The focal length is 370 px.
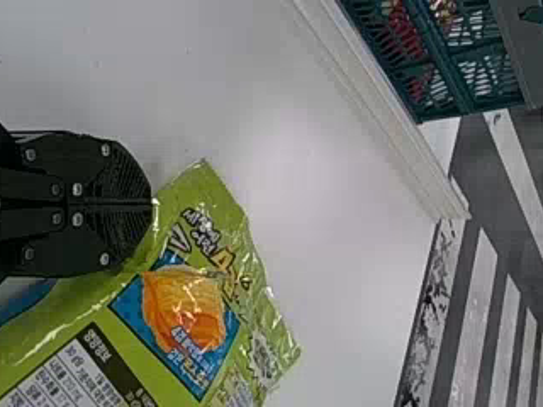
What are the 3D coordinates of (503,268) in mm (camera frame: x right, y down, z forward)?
(2166, 613, 3466)

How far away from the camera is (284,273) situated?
308 mm

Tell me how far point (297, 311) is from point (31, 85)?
0.25 meters

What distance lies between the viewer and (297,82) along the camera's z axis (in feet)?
1.05

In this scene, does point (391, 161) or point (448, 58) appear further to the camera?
point (391, 161)

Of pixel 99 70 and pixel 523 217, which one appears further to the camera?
pixel 523 217

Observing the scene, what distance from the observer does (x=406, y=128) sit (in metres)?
0.39

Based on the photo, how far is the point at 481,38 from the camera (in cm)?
34.3

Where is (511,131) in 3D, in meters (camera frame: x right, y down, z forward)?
(2.421, -0.729, 3.731)

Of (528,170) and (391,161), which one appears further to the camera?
(528,170)

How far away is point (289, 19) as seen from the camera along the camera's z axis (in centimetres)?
31.1

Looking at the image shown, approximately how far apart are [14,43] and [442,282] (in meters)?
2.67

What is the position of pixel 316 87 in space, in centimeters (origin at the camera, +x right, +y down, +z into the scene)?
(4.1, -10.7, 33.8)

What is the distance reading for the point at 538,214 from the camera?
460.8 cm

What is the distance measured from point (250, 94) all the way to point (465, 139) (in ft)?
9.62

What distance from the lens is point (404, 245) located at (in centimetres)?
45.6

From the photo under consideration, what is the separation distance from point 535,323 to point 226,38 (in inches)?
213.74

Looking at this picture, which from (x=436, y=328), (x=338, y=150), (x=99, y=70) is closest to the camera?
(x=99, y=70)

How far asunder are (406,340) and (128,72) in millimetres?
422

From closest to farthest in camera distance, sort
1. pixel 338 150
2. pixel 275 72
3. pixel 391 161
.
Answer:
1. pixel 275 72
2. pixel 338 150
3. pixel 391 161

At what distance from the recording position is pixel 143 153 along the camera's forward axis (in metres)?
0.22

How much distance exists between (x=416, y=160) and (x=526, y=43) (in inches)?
5.94

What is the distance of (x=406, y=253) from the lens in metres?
0.46
